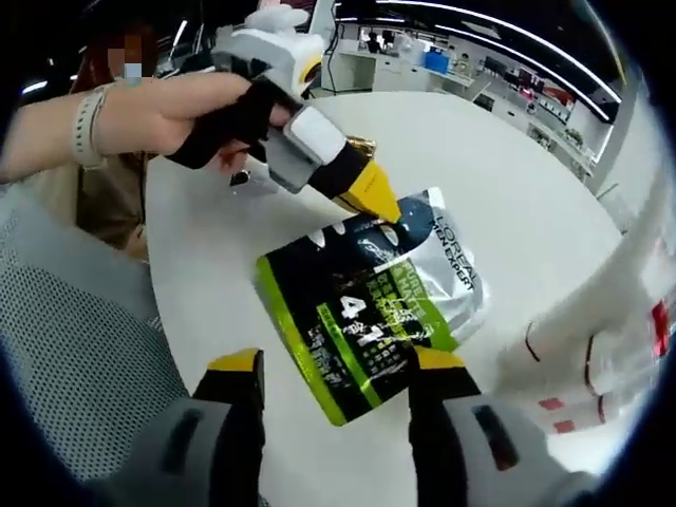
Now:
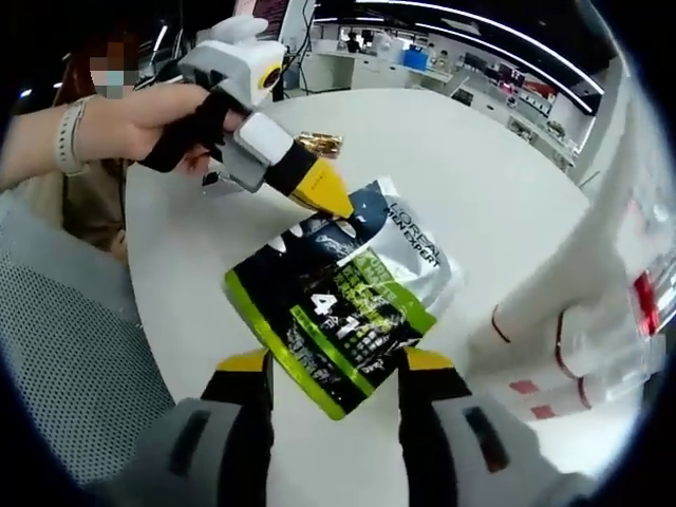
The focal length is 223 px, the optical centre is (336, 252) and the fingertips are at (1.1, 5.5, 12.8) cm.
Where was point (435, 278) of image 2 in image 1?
[468, 301]
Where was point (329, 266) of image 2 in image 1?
[364, 271]
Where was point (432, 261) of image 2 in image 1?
[467, 284]
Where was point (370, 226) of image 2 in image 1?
[413, 236]
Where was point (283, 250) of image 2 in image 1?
[322, 245]
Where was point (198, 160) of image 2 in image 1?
[234, 156]
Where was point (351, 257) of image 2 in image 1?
[389, 265]
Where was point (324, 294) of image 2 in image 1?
[355, 297]
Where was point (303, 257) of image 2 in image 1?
[341, 256]
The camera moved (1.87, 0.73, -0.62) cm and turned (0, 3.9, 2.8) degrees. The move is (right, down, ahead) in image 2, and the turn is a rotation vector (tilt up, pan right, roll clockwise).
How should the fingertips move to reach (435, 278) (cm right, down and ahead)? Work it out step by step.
Same point in image 1: (468, 301)
Lens distortion: too large to triangulate
Estimated depth ≈ 15.0 cm
Right of the camera ≈ 7.3 cm
Down from the camera ≈ 1.9 cm
Offset = (right, down, depth) - fingertips = (7.3, 1.9, 15.0) - (1.1, 5.5, 12.8) = (6.2, -3.6, 2.2) cm
Between the fingers? no
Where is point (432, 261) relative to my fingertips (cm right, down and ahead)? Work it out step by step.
Same point in image 1: (467, 284)
Lens distortion: too large to triangulate
Estimated depth ≈ 15.6 cm
Right of the camera ≈ 7.2 cm
Down from the camera ≈ 0.7 cm
Offset = (right, down, depth) - fingertips = (7.2, 0.7, 15.6) - (1.1, 5.5, 12.8) = (6.1, -4.8, 2.8) cm
Between the fingers? no
